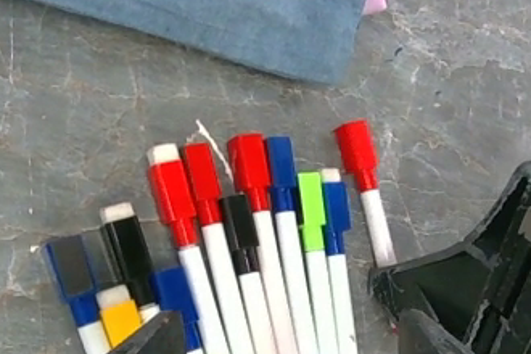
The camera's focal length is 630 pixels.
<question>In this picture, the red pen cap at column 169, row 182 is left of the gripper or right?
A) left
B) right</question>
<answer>A)</answer>
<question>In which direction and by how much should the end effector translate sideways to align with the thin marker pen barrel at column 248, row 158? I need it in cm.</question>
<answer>1.8 cm left</answer>
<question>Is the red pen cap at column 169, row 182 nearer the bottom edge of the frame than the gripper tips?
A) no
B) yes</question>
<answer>A)</answer>
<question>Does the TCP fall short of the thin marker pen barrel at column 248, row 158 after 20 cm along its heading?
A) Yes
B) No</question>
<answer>B)</answer>
